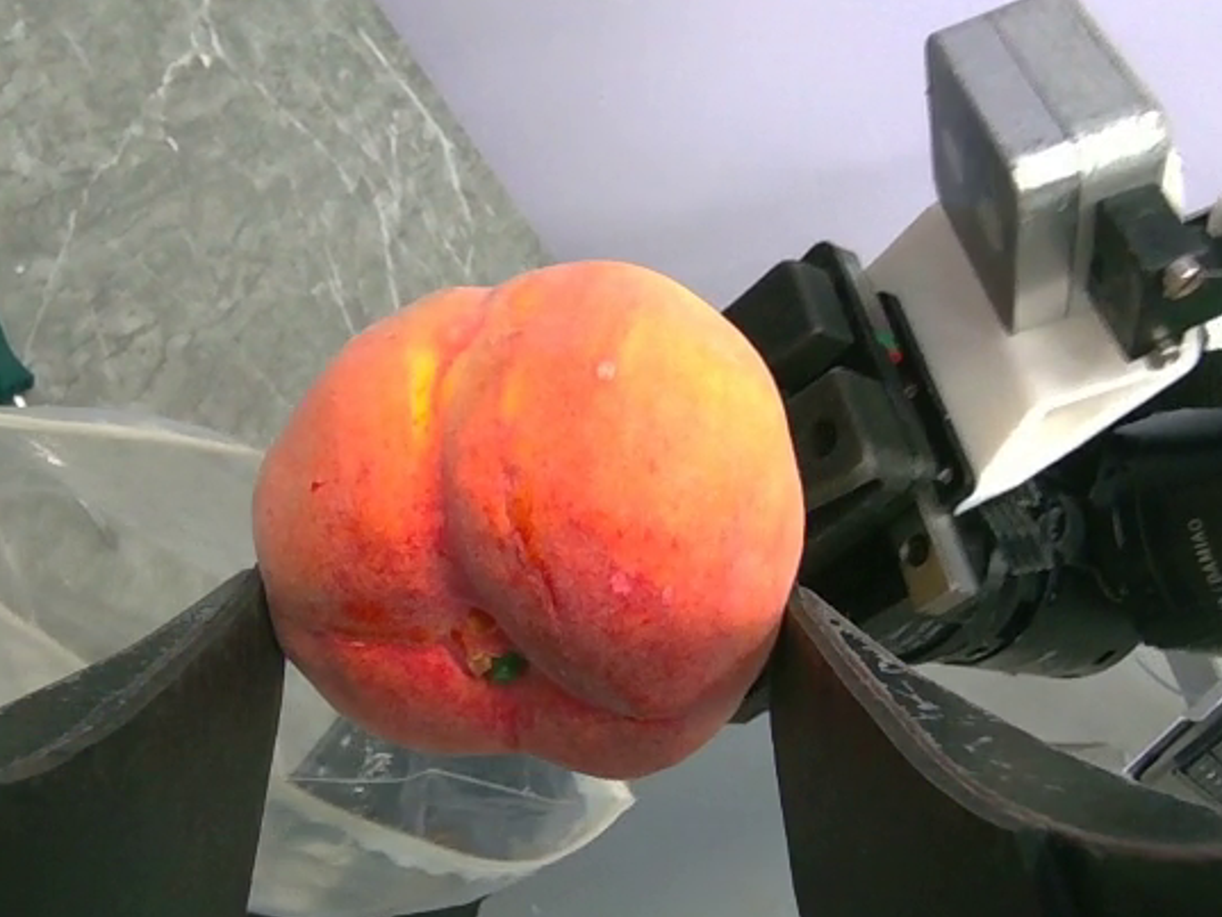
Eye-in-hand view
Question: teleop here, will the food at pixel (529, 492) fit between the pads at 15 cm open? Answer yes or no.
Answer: Yes.

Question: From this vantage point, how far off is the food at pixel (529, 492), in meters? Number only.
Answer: 0.112

